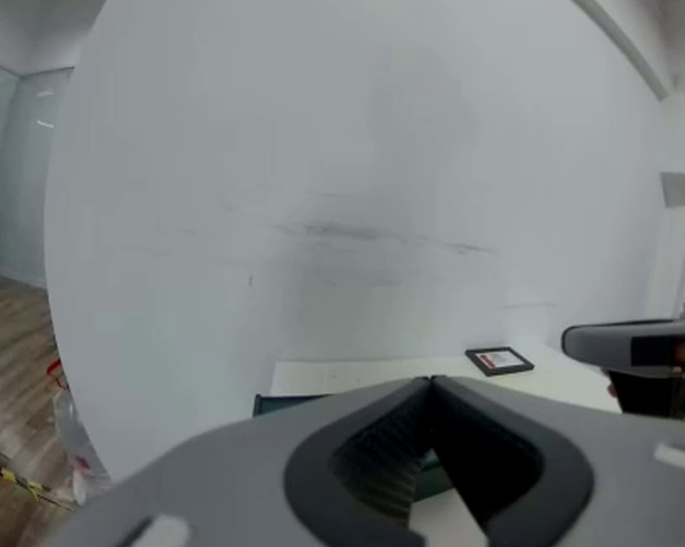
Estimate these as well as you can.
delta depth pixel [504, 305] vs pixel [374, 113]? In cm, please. Approx. 12.6 cm.
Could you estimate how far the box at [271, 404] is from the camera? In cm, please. Approx. 31.5 cm.
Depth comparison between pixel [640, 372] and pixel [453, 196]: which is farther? Pixel [453, 196].
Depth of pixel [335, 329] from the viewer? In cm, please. Approx. 54.3 cm.
